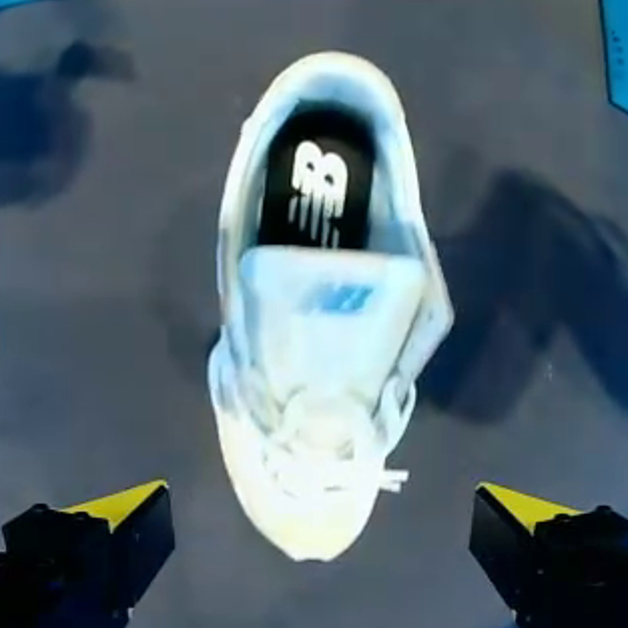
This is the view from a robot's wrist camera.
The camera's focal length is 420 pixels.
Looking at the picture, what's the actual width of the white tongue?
6.2 cm
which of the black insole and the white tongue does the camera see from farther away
the black insole
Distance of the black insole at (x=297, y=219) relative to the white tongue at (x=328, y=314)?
7.9 cm
